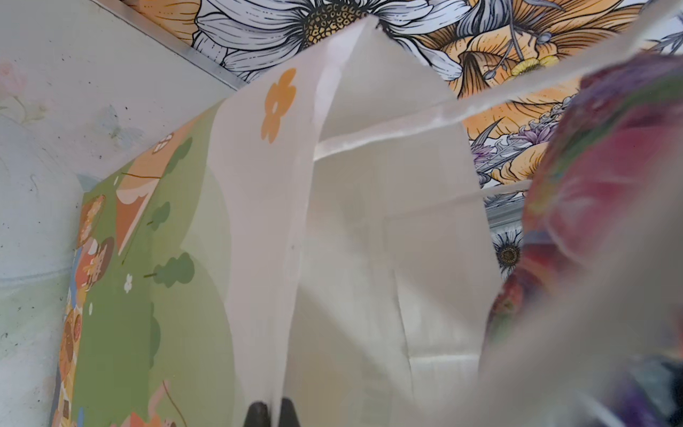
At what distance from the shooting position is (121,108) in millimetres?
331

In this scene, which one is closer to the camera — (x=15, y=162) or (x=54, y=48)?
(x=15, y=162)

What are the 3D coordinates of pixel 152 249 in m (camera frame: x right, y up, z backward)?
(-0.087, -0.016, -0.151)

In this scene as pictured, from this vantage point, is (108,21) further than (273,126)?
Yes

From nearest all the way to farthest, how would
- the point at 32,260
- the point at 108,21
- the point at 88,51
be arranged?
the point at 32,260, the point at 88,51, the point at 108,21

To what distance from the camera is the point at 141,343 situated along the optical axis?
14.1cm

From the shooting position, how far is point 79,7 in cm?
32.7

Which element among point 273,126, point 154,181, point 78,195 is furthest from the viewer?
point 78,195

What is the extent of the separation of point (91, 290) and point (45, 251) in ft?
0.320

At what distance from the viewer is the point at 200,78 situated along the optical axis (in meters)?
0.420

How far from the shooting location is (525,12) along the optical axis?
1.487ft

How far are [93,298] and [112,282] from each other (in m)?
0.032

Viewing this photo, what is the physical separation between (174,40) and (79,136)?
19.0 centimetres

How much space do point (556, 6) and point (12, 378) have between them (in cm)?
61.0

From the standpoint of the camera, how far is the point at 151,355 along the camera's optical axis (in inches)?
5.29

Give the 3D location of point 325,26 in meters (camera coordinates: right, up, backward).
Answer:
(-0.024, 0.210, -0.441)

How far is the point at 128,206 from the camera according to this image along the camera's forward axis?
186mm

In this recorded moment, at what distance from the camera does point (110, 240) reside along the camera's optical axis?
19.3cm

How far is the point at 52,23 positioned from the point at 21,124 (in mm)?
109

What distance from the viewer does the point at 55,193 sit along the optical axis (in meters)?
0.264

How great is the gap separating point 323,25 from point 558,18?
26.3 cm

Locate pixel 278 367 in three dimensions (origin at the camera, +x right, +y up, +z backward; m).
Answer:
(-0.016, -0.036, -0.088)

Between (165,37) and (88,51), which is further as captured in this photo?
(165,37)
